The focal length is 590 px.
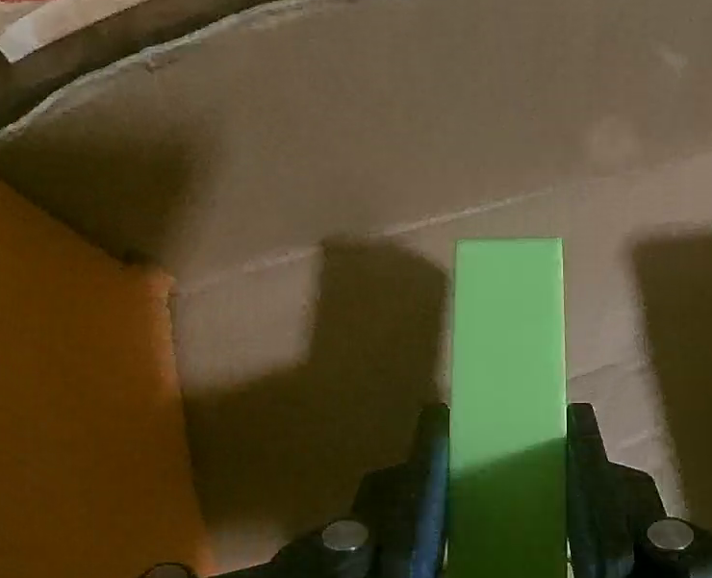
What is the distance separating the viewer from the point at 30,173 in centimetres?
11.9

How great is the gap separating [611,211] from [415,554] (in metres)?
0.141

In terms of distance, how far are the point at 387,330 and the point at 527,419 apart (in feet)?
0.254

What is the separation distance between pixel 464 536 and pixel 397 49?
3.90 inches

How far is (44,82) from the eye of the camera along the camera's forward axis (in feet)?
1.637

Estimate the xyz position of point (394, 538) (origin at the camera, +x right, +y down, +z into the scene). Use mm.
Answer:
(4, 36, 82)

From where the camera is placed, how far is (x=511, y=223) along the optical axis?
0.183 metres

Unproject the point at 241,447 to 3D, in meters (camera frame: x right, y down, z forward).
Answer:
(-0.035, 0.047, 0.172)

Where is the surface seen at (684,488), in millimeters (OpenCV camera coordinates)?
(94, 61, 149)

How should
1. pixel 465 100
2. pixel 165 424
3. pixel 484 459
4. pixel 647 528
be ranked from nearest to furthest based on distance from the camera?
pixel 647 528
pixel 484 459
pixel 465 100
pixel 165 424

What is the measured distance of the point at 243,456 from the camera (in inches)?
6.75

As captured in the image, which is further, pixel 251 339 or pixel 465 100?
pixel 251 339

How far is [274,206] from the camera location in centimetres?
16.5

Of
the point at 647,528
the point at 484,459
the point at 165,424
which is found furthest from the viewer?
the point at 165,424

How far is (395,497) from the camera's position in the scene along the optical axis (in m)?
0.091

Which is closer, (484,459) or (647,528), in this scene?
(647,528)

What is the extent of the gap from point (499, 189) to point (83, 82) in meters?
0.125

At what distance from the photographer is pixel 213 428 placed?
0.175m

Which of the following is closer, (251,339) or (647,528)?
(647,528)

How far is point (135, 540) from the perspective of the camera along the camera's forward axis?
0.425 ft

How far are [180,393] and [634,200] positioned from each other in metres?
0.159

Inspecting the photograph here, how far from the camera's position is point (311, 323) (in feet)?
0.595

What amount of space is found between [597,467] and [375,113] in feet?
0.309
